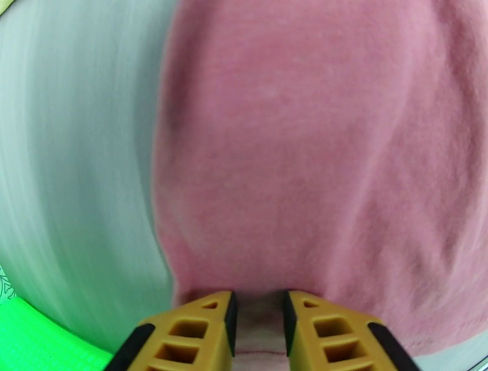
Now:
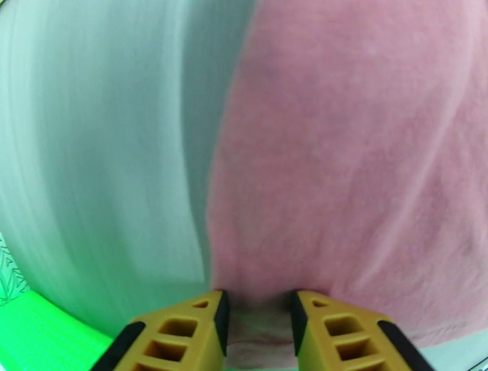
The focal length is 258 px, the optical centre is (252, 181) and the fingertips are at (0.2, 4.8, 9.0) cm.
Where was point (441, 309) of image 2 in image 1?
[401, 327]
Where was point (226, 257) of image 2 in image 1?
[182, 265]
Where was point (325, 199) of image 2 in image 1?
[253, 221]
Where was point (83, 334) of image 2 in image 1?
[69, 341]
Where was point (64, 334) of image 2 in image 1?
[51, 340]
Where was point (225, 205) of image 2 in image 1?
[167, 223]
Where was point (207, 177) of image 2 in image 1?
[150, 200]
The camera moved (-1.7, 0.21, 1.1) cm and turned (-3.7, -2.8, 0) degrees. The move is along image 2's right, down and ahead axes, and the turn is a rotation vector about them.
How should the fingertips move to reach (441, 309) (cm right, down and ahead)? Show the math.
In image 1: (401, 327)
Lens distortion: too large to triangulate
Depth ≈ 8.2 cm
Right of the camera ≈ 9.0 cm
Down from the camera ≈ 6.1 cm
Offset = (right, down, depth) - fingertips = (9.0, 6.1, 8.2) - (0.2, 4.8, 9.0) = (8.8, 1.3, -0.8) cm
Would the fingertips close on that exact spot? no
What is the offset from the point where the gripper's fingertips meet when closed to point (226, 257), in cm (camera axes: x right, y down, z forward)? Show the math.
In image 1: (182, 265)
Lens distortion: too large to triangulate
Depth ≈ 8.4 cm
Right of the camera = (x - centre x) × depth / focal length = (226 - 252) × 8.4 / 258 = -0.8 cm
Down from the camera = (y - centre y) × depth / focal length = (257 - 181) × 8.4 / 258 = 2.5 cm
Offset = (right, down, depth) - fingertips = (-0.8, 2.5, 8.4) - (0.2, 4.8, 9.0) = (-1.0, -2.3, -0.6) cm
Would the fingertips close on that exact spot? no
